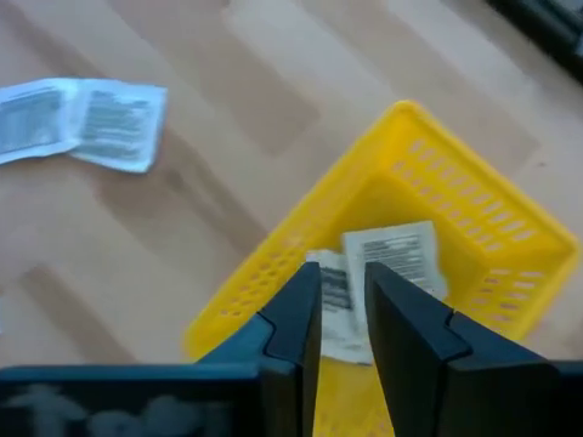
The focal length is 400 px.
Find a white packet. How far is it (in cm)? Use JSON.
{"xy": [346, 347], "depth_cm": 20.6}
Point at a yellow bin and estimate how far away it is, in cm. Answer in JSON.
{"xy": [408, 176], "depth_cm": 22.8}
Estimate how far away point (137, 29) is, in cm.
25.0
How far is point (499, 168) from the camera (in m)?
0.249
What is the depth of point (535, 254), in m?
0.199
